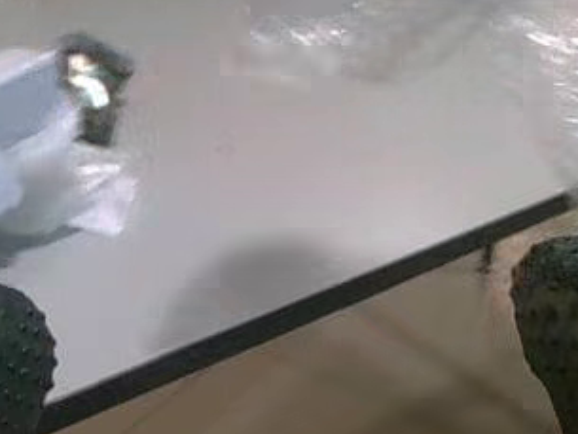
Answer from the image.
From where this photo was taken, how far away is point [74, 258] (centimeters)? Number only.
36.9
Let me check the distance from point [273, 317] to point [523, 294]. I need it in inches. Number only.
9.9
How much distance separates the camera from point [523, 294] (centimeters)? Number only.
10.0
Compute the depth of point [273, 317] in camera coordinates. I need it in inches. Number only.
13.6
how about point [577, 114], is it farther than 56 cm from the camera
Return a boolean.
false
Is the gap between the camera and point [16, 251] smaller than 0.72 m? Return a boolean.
true
